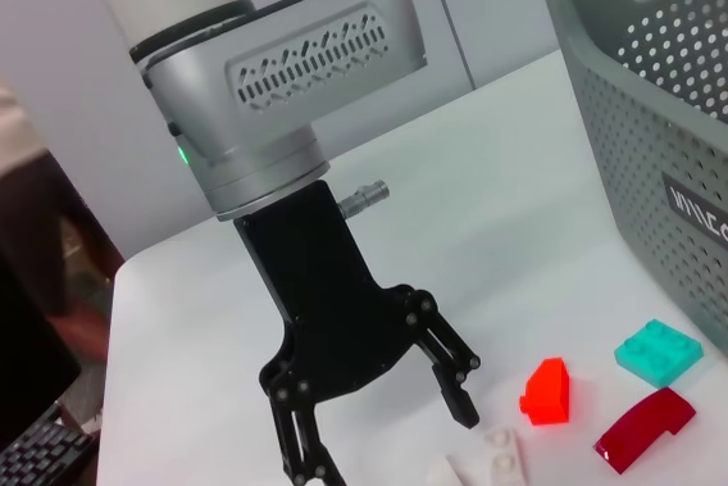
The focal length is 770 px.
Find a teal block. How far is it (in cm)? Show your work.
Position in the image: (659, 354)
Endpoints: (635, 373), (681, 334)
Apparent size = √((681 − 635)² + (373 − 334)²) = 60 px
Actual size ≈ 3.1 cm
Depth = focal length × actual size / apparent size = 770 × 3.1 / 60 = 39.8 cm
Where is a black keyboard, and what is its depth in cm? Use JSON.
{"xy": [49, 454], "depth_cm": 81.0}
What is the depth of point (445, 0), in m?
0.724
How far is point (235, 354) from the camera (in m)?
0.537
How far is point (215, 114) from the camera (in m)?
0.300
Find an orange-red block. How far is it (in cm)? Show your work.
Position in the image: (545, 402)
Endpoints: (544, 360), (544, 423)
Apparent size = 423 − 360 = 63 px
Actual size ≈ 3.1 cm
Depth = focal length × actual size / apparent size = 770 × 3.1 / 63 = 37.9 cm
